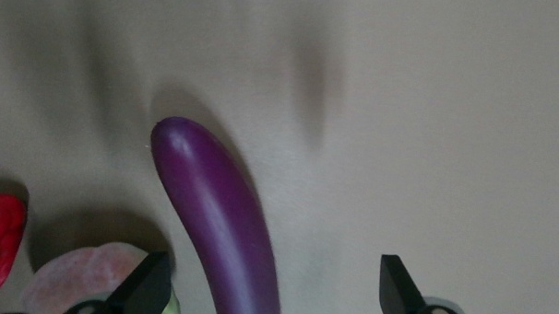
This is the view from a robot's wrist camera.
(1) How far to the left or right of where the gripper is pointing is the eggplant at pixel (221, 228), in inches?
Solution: left 1.1 in
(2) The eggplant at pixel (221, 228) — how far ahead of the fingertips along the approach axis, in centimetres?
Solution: approx. 2.0 cm
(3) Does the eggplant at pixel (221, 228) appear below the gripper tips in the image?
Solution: no
